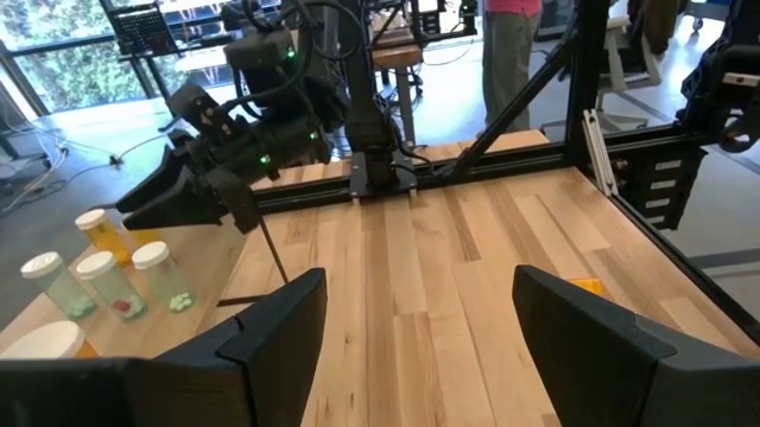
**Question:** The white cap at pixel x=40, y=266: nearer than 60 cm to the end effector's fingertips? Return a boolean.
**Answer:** True

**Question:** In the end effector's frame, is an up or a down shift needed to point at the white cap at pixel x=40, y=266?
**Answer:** Down

